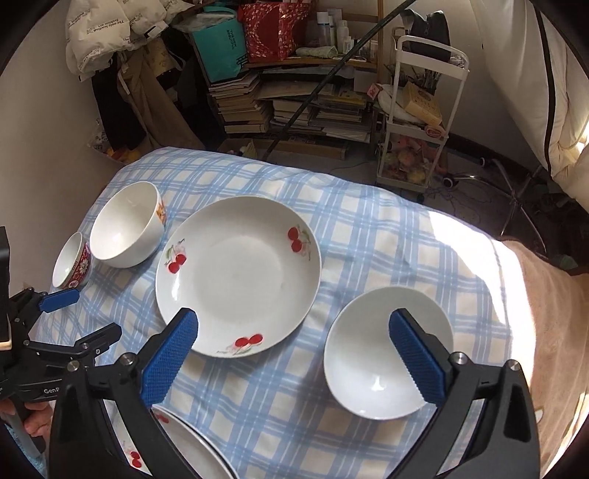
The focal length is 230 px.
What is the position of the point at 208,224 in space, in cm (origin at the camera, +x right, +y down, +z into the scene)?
(-10.9, -2.5, 27.8)

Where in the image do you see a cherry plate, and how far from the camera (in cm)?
(239,279), 25.0 cm

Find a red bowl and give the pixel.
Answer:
(80, 268)

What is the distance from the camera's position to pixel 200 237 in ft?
0.903

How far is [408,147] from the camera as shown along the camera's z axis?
2.493 ft

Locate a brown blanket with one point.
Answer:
(545, 313)

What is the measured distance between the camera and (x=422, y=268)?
9.06 inches

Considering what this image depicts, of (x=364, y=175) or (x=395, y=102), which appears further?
(x=364, y=175)

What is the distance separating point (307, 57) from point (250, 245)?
28.42 inches

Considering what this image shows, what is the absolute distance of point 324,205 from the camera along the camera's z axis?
0.933ft

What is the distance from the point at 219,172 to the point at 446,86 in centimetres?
100.1

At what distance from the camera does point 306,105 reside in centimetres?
68.0

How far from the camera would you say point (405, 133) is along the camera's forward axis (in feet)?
1.818

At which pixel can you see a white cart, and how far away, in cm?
[416,121], 51.4 cm

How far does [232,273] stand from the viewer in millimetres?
255

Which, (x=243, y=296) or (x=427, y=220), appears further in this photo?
(x=427, y=220)

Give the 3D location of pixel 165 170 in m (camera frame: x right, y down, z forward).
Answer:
(-0.245, -0.141, 0.370)

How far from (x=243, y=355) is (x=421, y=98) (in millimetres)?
733

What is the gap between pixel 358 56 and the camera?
549mm

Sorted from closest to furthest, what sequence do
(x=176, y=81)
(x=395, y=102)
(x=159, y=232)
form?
(x=159, y=232), (x=395, y=102), (x=176, y=81)

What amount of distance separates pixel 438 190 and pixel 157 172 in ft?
3.129
